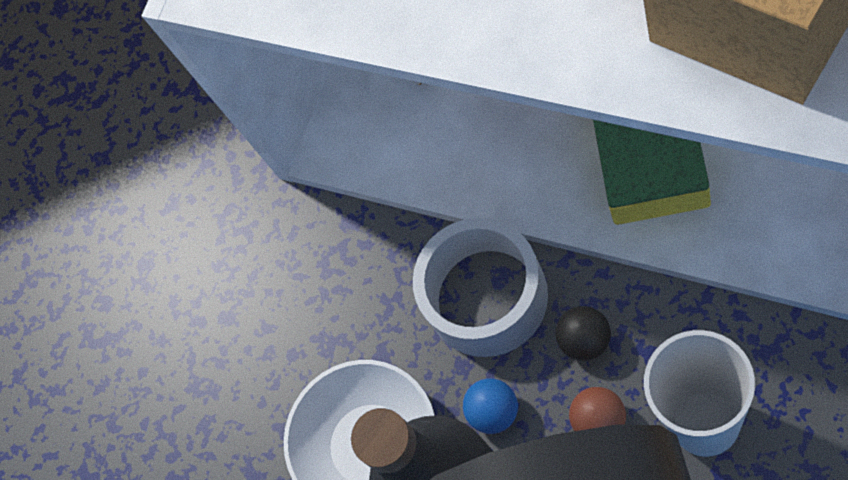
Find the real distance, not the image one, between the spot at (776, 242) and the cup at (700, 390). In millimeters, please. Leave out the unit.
122

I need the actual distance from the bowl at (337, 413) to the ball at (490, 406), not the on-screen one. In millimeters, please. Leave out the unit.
127

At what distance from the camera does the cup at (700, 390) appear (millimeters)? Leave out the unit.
915

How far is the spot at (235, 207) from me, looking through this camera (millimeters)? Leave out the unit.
1067

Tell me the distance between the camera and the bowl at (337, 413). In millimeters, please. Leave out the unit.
975

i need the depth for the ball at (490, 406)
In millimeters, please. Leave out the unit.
916

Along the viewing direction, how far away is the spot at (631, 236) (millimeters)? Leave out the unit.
965

